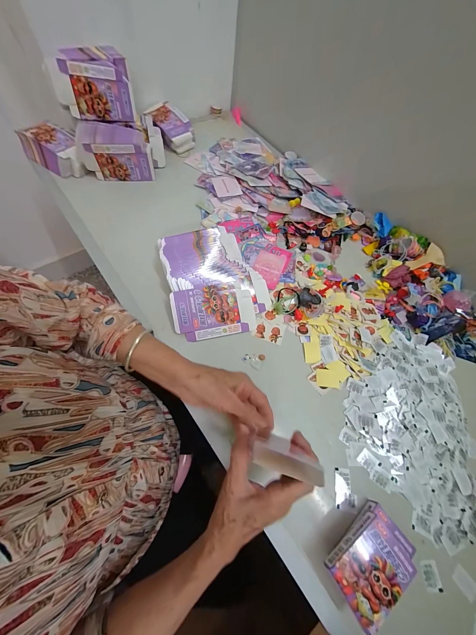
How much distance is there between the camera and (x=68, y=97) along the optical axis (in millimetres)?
453

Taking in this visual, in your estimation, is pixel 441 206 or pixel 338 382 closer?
pixel 338 382

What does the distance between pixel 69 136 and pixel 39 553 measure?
0.732 m

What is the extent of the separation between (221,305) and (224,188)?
1.135 feet

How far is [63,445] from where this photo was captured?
0.211 metres

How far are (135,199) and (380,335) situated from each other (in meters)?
0.634

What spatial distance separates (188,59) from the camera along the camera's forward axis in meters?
0.586

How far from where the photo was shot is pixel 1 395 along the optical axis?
172 mm

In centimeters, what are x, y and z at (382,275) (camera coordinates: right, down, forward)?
(33.5, -9.7, 52.6)

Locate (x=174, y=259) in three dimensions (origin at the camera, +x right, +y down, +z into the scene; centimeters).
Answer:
(-11.7, -10.8, 41.9)

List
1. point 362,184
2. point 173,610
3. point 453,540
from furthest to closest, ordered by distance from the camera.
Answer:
point 362,184 > point 453,540 > point 173,610

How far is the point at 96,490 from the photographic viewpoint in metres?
0.236

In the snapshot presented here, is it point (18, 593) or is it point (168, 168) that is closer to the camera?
point (18, 593)

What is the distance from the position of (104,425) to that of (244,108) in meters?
0.910

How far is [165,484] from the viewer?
367 mm

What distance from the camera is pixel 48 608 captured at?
18.2 cm

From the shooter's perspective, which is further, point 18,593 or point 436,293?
point 436,293

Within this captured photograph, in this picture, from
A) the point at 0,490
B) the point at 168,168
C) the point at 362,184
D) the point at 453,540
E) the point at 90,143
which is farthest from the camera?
the point at 168,168

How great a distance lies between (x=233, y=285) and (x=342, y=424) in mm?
306

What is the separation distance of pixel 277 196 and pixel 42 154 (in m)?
0.561

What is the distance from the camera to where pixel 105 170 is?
534 mm

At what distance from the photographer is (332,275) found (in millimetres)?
510

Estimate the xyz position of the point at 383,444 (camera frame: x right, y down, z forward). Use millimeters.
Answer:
(231, 202, 361)
